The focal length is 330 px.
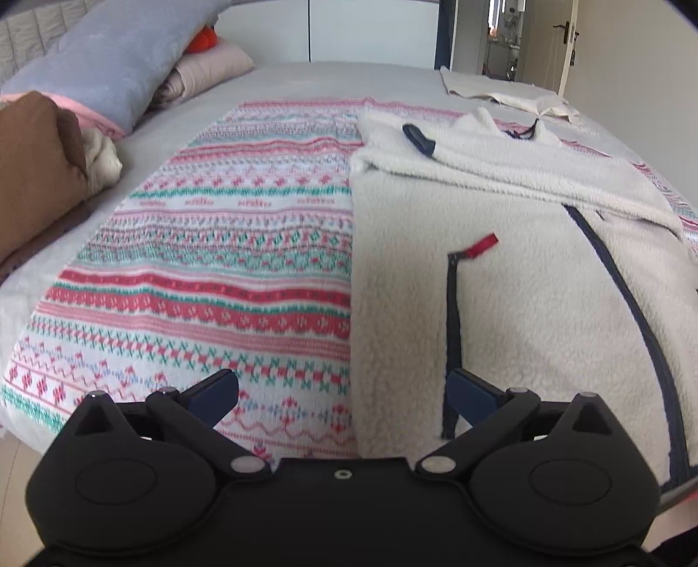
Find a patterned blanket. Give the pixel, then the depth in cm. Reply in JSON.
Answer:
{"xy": [227, 244], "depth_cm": 27.9}

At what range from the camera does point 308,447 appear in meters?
0.160

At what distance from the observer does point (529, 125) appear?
25.40 inches

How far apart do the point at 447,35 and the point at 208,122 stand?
77.23 inches

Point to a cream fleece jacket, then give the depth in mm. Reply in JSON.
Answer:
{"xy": [524, 314], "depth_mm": 207}

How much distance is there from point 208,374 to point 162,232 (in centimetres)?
18.8

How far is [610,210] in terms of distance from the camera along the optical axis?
0.330 meters

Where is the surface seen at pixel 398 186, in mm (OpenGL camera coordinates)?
(59, 115, -327)

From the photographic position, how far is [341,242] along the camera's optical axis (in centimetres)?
28.3

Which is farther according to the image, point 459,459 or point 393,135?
point 393,135

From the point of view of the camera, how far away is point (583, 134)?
2.337 ft

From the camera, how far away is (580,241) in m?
0.278

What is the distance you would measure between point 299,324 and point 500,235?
200 millimetres

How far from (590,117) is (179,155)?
224.0 cm

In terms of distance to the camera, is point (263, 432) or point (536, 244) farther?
point (536, 244)

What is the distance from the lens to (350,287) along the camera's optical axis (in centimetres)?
24.1

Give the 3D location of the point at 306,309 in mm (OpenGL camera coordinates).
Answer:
(-25, -10, -226)

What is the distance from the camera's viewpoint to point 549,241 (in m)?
0.273

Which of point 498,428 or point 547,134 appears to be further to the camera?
point 547,134
